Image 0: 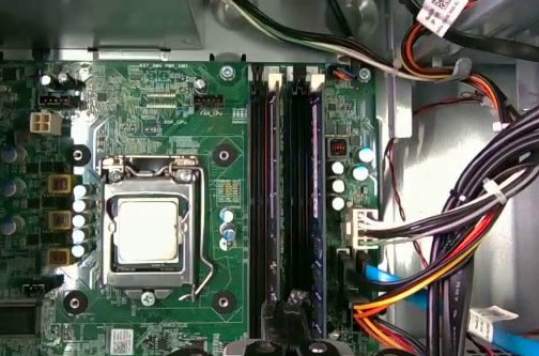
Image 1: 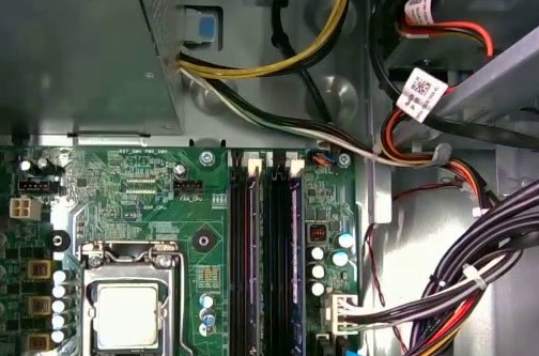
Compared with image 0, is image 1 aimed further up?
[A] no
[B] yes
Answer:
[B]
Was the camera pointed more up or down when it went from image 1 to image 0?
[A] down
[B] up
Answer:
[A]
